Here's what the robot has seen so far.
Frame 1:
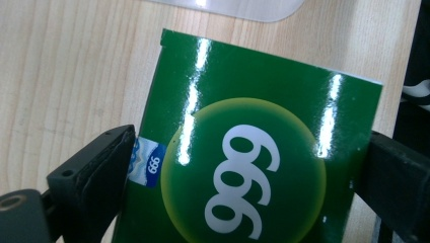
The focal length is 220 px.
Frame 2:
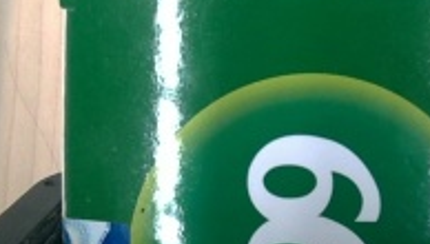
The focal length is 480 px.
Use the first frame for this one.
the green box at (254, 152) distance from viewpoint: 7 centimetres
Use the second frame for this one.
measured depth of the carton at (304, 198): 7 centimetres
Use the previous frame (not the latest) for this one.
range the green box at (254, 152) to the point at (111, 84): 12 centimetres
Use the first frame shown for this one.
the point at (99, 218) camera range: 6 centimetres
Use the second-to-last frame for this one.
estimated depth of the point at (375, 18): 15 centimetres
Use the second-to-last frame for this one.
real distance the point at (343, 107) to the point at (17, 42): 21 centimetres
